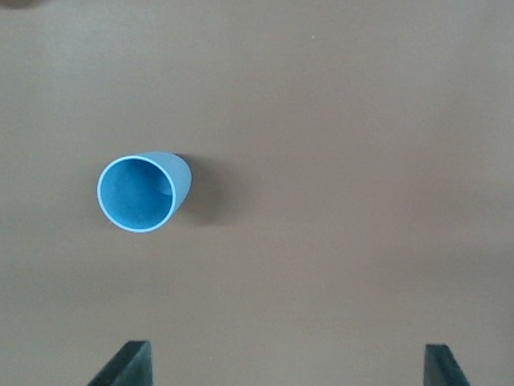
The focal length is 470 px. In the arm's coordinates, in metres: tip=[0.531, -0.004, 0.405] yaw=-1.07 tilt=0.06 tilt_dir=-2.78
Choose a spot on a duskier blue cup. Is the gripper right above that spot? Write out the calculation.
Duskier blue cup: pixel (141, 193)
Where the gripper would land: (313, 177)
Gap right in the picture ≈ -0.196 m
Gap up in the picture ≈ -0.011 m
Picture right, in the arm's axes = (cos(yaw), sin(yaw)) = (cos(-1.07), sin(-1.07)) = (0.480, -0.877)
Picture up, in the arm's axes = (-sin(yaw), cos(yaw)) = (0.877, 0.480)
Move = gap right * picture right + gap up * picture up = -0.196 * (0.480, -0.877) + (-0.011) * (0.877, 0.480) = (-0.104, 0.167) m
New position = tip + move = (0.531, -0.004) + (-0.104, 0.167) = (0.427, 0.163) m
Length of the move = sqrt((-0.104)^2 + 0.167^2) = 0.197 m
Lined up (within 0.02 m)? 0.197 >= 0.02, so no
